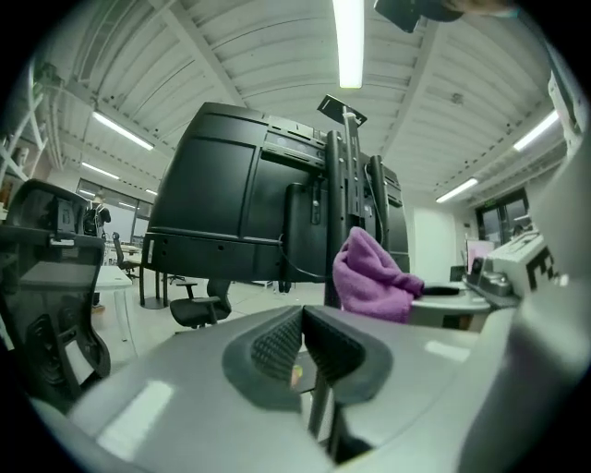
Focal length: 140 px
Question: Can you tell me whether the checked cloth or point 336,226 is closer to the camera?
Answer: not visible

Question: Find the cloth and give the pixel.
Answer: 369,278

Question: Locate a screen with one point.
Answer: 231,193

